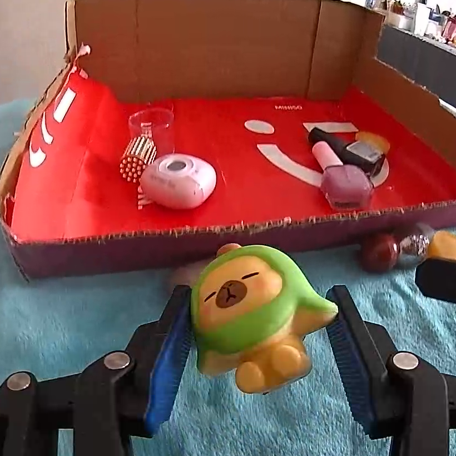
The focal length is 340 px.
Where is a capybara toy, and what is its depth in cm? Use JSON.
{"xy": [252, 316], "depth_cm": 9.2}
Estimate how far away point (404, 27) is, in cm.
143.2
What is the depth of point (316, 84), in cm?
42.5
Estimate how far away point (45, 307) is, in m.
0.16
